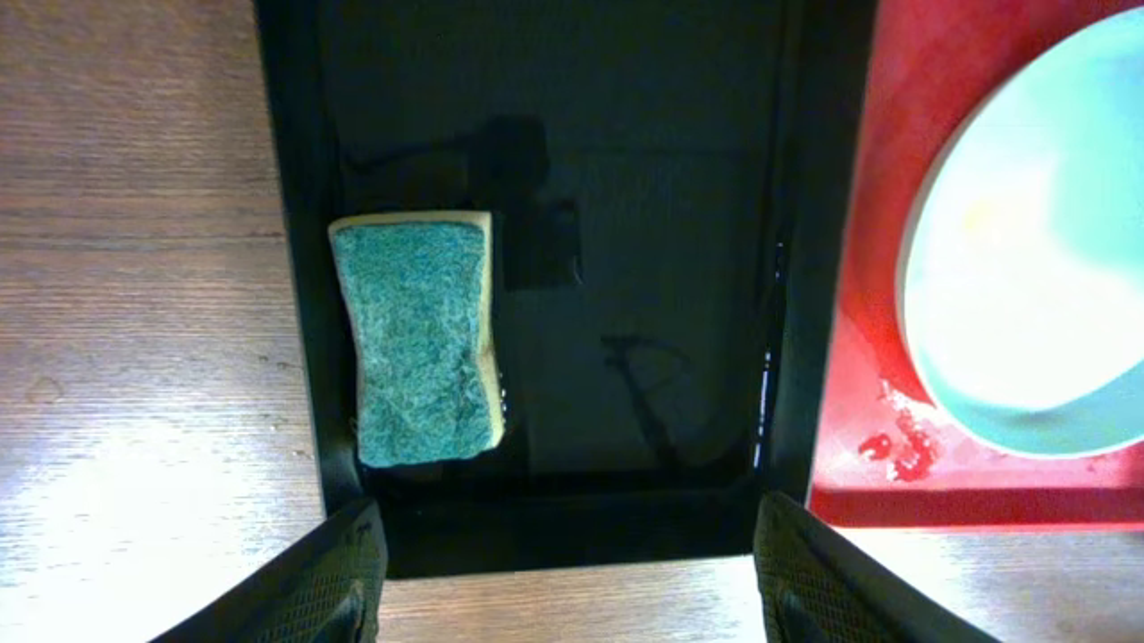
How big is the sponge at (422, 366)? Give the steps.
True size ≈ 9.4 cm
Endpoints: (408, 210), (431, 463)
Size in pixels = √((431 - 408)² + (463 - 210)²) = 254 px
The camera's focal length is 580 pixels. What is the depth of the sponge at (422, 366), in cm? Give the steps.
Distance = focal length × true size / size in pixels = 580 × 9.4 / 254 = 21.5 cm
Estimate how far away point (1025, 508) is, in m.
0.29
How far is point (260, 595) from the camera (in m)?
0.06
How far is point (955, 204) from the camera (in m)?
0.24
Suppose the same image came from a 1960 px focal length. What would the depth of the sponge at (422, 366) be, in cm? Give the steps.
Distance = focal length × true size / size in pixels = 1960 × 9.4 / 254 = 72.5 cm
